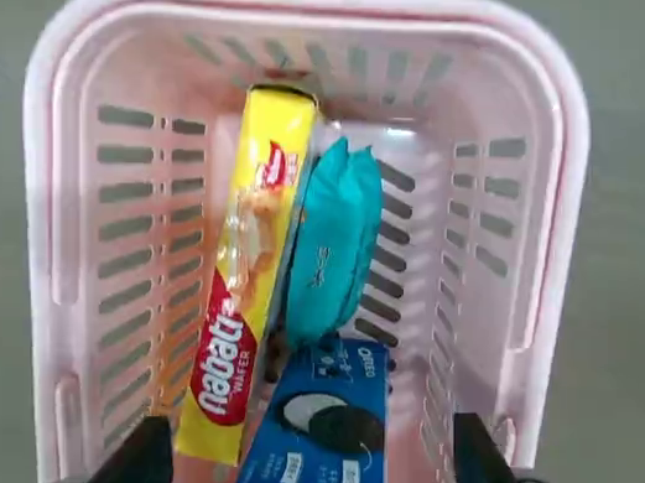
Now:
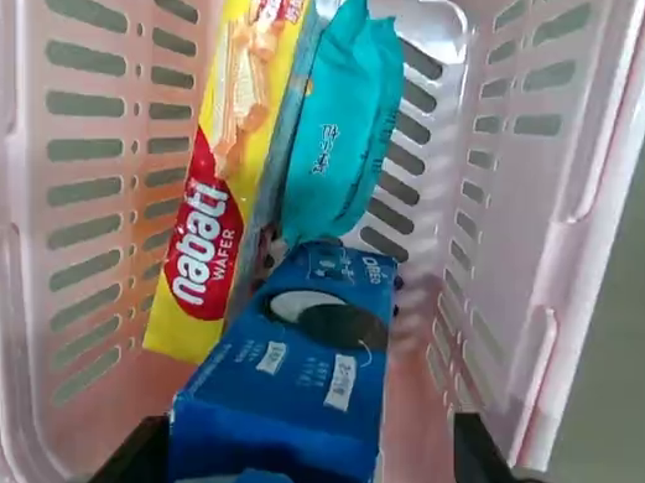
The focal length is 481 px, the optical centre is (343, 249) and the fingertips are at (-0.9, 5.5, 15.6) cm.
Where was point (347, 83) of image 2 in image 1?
[335, 212]
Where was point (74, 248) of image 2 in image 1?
[118, 379]
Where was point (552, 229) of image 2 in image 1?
[506, 355]
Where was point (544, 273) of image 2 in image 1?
[503, 389]
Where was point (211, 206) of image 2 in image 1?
[229, 333]
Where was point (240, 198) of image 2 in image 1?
[253, 325]
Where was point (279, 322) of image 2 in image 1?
[293, 431]
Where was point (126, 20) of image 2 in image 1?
[152, 185]
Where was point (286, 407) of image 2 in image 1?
out of view
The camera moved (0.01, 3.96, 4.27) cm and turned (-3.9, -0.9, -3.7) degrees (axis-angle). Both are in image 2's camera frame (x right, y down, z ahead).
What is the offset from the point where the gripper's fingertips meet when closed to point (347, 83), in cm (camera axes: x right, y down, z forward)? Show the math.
Same point in image 1: (335, 212)
Lens distortion: small
Without the rotation = (335, 212) rotated by (3.9, 0.9, 3.7) degrees = (346, 179)
Disparity in y = 179 - 83 = 96 px
Pixels from centre = 179 - 249 = -70 px
Depth = (focal length * move down - pixels from centre * move ahead) / disparity = (481 * 3.96 - (-70) * 4.27) / 96 = (1904.76 - (-298.9)) / 96 = 2203.66 / 96 = 23.0 cm
Right of the camera = (x - centre x) * depth / focal length = (347 - 343) * 23.0 / 481 = 0.2 cm
Down from the camera = (y - centre y) * depth / focal length = (83 - 249) * 23.0 / 481 = -7.9 cm
From the fingertips = (right, down, depth) - fingertips = (0.2, -7.9, 23.0) - (-0.9, 5.5, 15.6) = (1.1, -13.4, 7.4) cm
If I closed now, would that point be between the fingertips? no
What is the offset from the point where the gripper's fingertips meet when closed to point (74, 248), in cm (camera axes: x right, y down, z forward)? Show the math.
Same point in image 1: (118, 379)
Lens distortion: small
Without the rotation = (118, 379) rotated by (3.9, 0.9, 3.7) degrees = (124, 330)
Disparity in y = 330 - 248 = 82 px
Pixels from centre = 330 - 249 = 81 px
Depth = (focal length * move down - pixels from centre * move ahead) / disparity = (481 * 3.96 - 81 * 4.27) / 82 = (1904.76 - 345.87) / 82 = 1558.89 / 82 = 19.0 cm
Right of the camera = (x - centre x) * depth / focal length = (74 - 343) * 19.0 / 481 = -10.6 cm
Down from the camera = (y - centre y) * depth / focal length = (248 - 249) * 19.0 / 481 = 0.0 cm
From the fingertips = (right, down, depth) - fingertips = (-10.6, 0.0, 19.0) - (-0.9, 5.5, 15.6) = (-9.7, -5.5, 3.4) cm
If I closed now, would that point be between the fingertips? no
